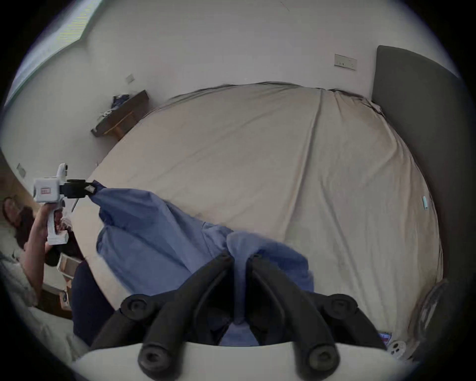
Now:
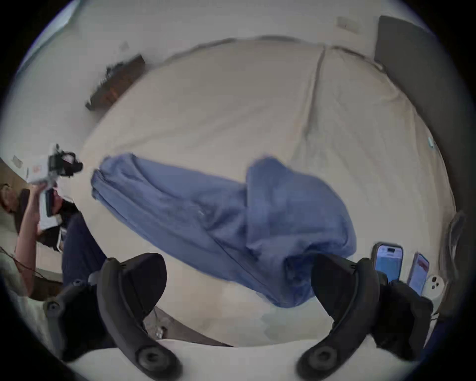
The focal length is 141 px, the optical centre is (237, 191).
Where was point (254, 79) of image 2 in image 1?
[242, 151]
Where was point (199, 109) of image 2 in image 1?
[184, 188]
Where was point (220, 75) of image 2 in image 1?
[209, 136]
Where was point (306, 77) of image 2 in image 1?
[297, 146]
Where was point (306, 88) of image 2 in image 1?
[293, 166]
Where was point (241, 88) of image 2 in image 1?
[226, 164]
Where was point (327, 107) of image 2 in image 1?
[311, 197]
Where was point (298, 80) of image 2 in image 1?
[287, 153]
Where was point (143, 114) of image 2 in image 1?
[136, 170]
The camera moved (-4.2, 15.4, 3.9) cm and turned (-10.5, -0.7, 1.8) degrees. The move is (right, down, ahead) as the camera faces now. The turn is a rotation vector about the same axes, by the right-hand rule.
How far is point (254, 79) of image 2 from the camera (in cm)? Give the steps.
Match in image 1: (242, 151)
Lens distortion: too large to triangulate
Estimated depth ≈ 36.0 cm
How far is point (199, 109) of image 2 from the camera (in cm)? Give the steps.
Match in image 1: (184, 188)
Lens distortion: too large to triangulate
Estimated depth ≈ 34.2 cm
